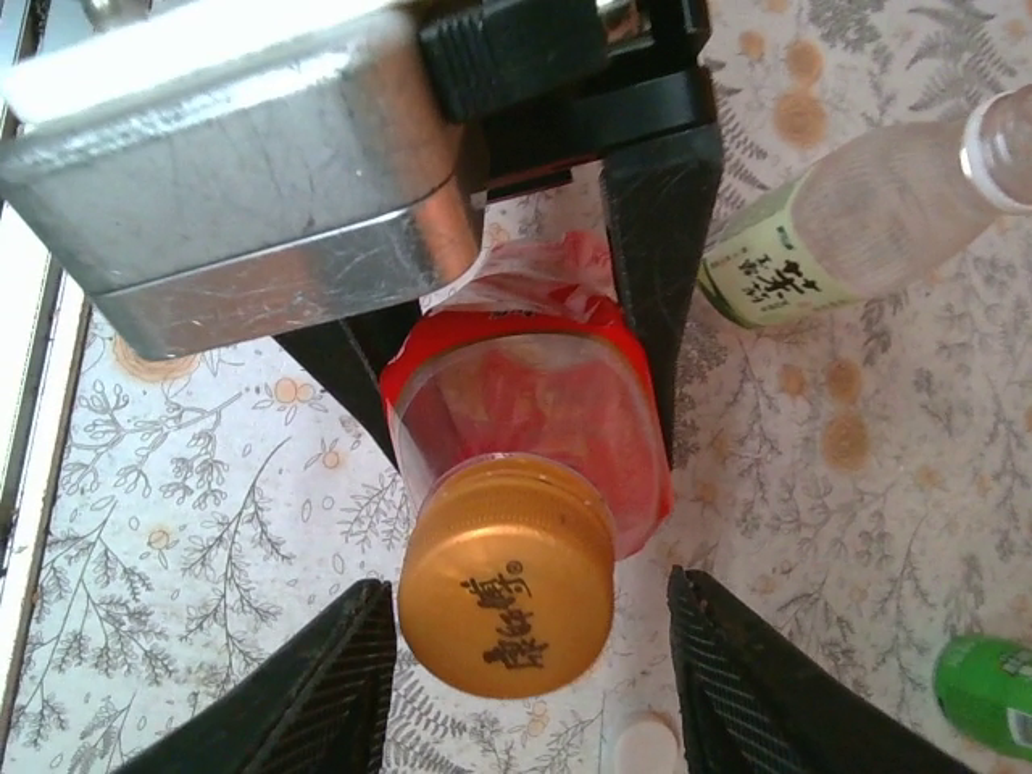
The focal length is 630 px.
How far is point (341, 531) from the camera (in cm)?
32.4
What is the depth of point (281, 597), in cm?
31.5
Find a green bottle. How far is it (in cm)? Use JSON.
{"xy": [984, 673], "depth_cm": 37.7}
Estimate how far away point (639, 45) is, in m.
0.107
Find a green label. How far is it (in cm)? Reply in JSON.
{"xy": [761, 274], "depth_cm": 30.1}
